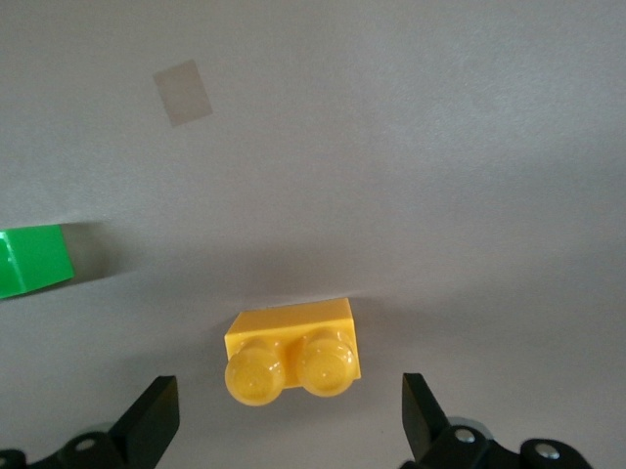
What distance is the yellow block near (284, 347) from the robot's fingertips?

approx 20 mm

